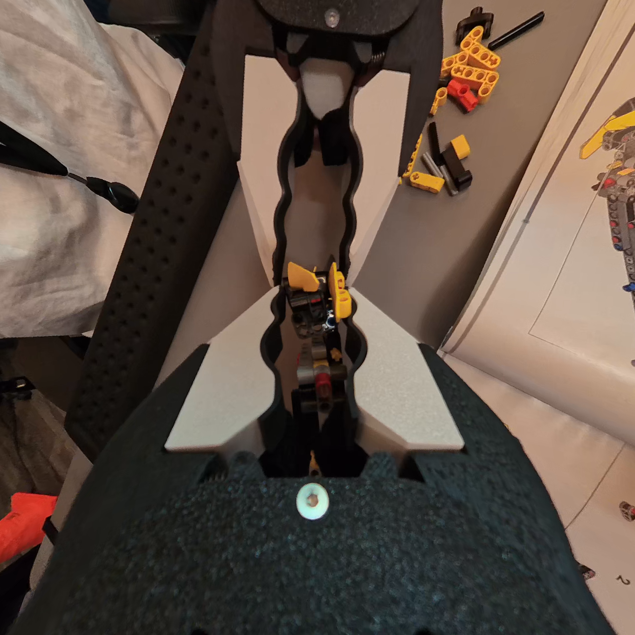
distance from camera to the spot at pixel (243, 273)?
25.9 cm
Estimate how far from the lens the spot at pixel (570, 153) is.
16.4 cm
Distance of the spot at pixel (502, 185) from camera < 40 cm? Write 1 for yes and 0 for no.
1
